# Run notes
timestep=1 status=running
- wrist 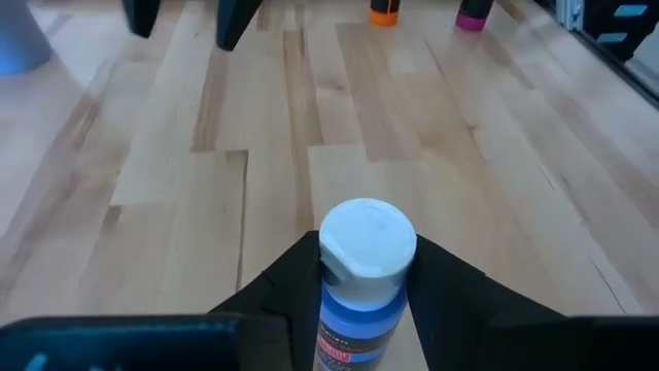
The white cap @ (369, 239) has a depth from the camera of 0.091 metres.
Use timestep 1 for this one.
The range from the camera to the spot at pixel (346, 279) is 0.090 metres.
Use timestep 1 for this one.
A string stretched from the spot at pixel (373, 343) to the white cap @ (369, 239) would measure 0.041 metres.
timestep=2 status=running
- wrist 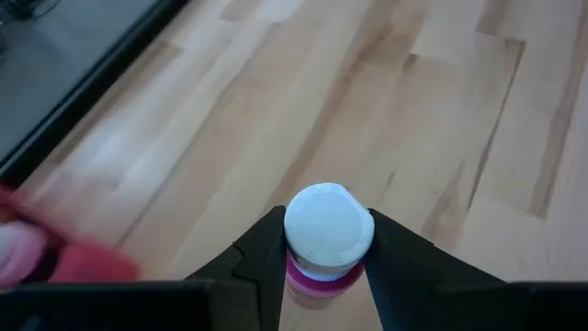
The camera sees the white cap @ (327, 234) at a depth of 0.086 metres.
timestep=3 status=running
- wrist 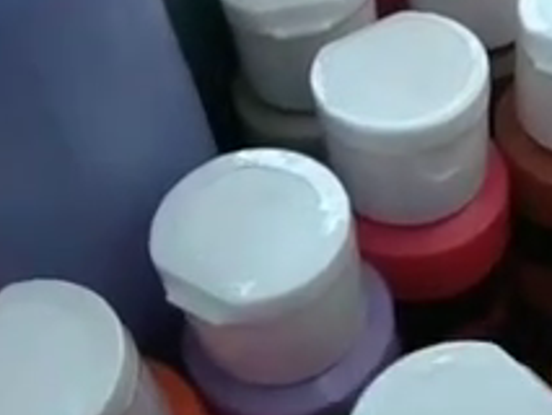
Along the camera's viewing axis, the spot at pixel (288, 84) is 0.147 metres out.
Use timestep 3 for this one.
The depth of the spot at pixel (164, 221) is 0.112 metres.
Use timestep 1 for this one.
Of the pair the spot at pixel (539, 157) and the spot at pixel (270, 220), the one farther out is the spot at pixel (539, 157).
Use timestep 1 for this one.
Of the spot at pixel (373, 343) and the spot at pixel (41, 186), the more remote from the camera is the spot at pixel (41, 186).
